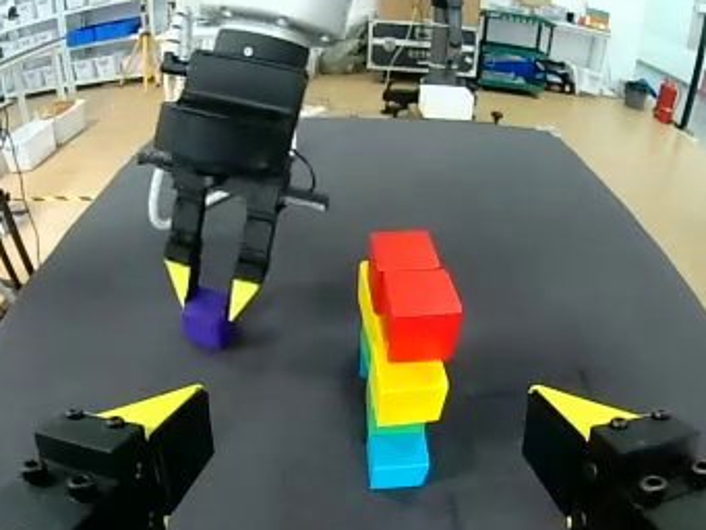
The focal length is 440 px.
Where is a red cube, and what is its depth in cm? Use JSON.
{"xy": [423, 317], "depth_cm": 17.8}
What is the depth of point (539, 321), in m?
0.340
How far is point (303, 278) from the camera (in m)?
0.371
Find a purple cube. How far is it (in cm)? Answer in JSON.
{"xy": [208, 328], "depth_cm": 28.6}
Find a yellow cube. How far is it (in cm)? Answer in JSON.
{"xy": [408, 390], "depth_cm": 18.2}
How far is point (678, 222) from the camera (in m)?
2.028
